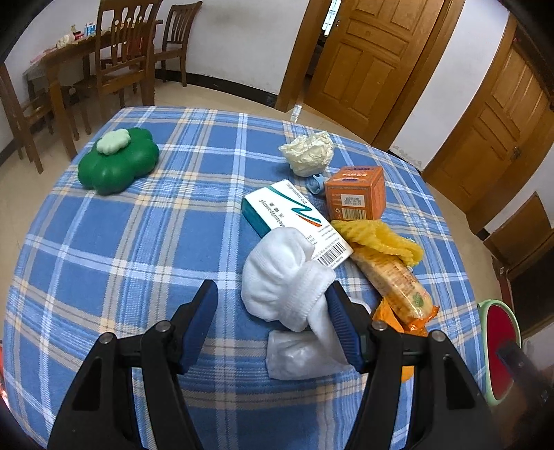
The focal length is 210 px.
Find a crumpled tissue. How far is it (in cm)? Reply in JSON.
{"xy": [308, 152], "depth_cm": 20.1}
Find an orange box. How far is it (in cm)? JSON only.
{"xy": [357, 194], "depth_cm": 16.5}
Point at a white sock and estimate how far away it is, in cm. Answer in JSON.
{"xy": [280, 277], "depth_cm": 11.8}
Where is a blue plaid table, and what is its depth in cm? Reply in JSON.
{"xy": [139, 242], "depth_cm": 14.4}
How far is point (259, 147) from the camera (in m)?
0.248
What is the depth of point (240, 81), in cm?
152.1
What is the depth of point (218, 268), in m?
0.150
